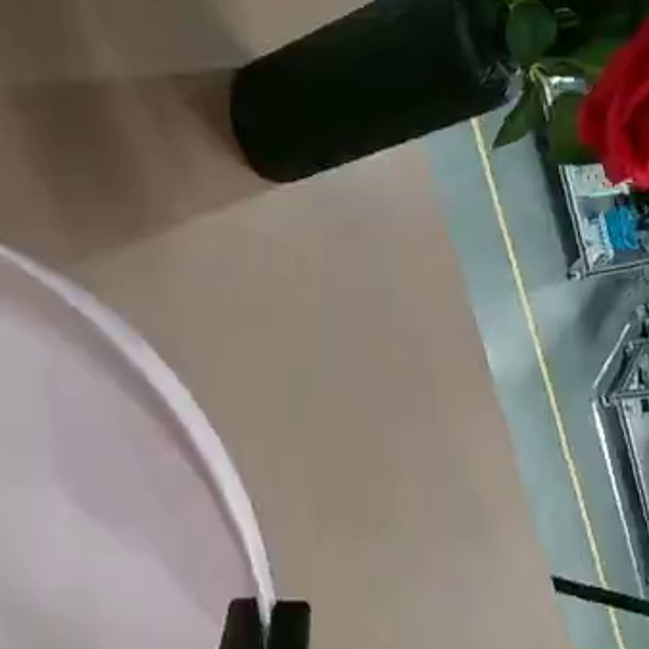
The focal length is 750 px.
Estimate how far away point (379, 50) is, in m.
0.476
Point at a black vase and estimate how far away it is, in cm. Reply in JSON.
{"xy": [413, 64], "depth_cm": 46.6}
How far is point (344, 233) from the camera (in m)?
0.658
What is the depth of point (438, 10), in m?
0.449
